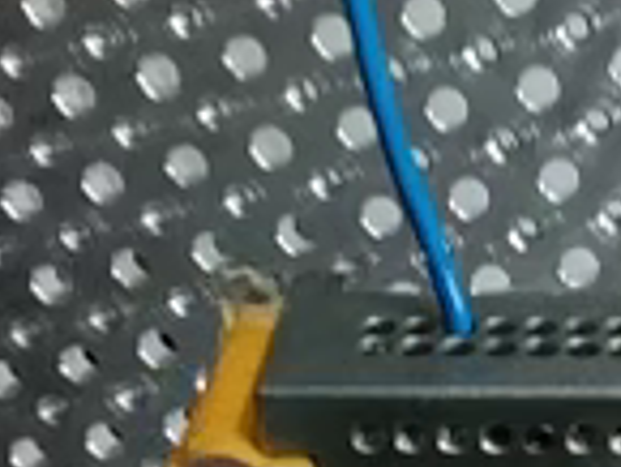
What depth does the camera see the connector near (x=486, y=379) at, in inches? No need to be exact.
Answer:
The connector near (x=486, y=379) sits about 5 in away.
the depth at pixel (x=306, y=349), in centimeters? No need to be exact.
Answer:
It's roughly 12 cm from the lens.
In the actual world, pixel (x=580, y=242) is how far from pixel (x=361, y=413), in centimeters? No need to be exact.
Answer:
I get 17 cm.
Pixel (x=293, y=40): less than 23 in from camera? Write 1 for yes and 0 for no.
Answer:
1
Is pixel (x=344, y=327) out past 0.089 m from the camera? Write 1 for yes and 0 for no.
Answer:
1
